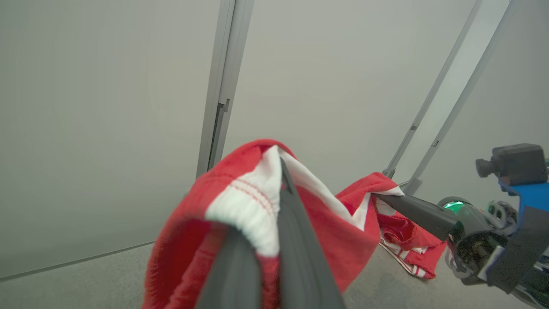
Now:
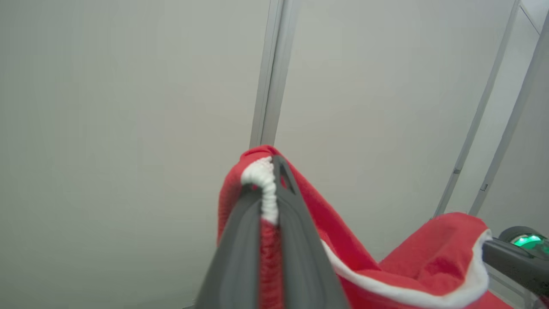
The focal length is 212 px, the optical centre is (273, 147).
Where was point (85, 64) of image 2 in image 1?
out of view
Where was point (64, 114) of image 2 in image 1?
out of view
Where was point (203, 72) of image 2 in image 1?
out of view
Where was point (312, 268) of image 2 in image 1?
on the gripper
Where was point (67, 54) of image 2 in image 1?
out of view
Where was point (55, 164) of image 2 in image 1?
out of view
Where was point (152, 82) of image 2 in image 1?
out of view
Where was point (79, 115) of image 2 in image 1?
out of view
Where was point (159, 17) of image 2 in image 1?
out of view
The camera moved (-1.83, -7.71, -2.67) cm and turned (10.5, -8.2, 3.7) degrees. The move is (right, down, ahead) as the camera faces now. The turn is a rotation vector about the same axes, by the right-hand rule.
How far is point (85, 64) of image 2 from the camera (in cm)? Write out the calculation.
Match in image 1: out of view, so can't triangulate
Depth by eye: about 34.0 cm
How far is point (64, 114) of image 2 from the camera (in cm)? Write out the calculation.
Match in image 1: out of view, so can't triangulate
Depth by eye: about 34.8 cm
